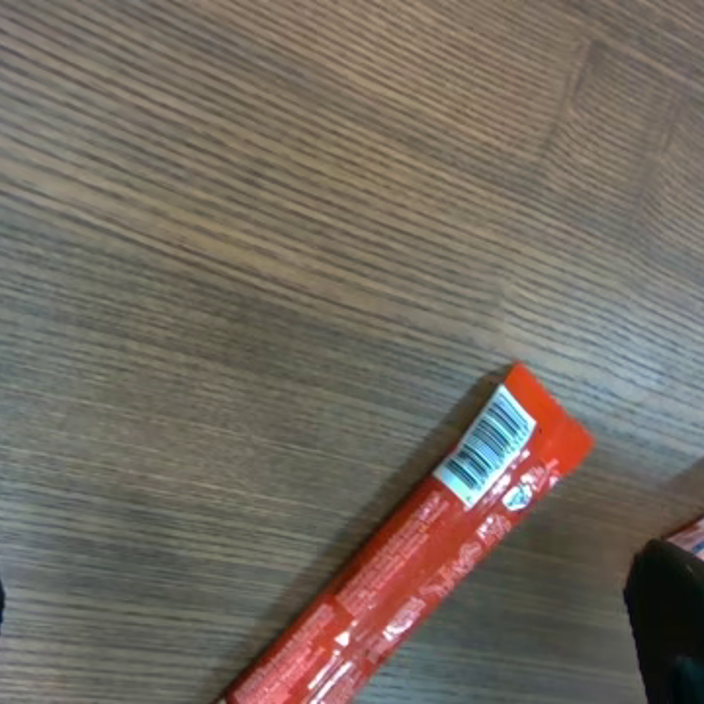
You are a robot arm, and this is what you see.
fingers to the barcode strip located at (493, 442) forward along the gripper's axis - 7.8 cm
L/R of the barcode strip located at (493, 442) w.r.t. gripper - right
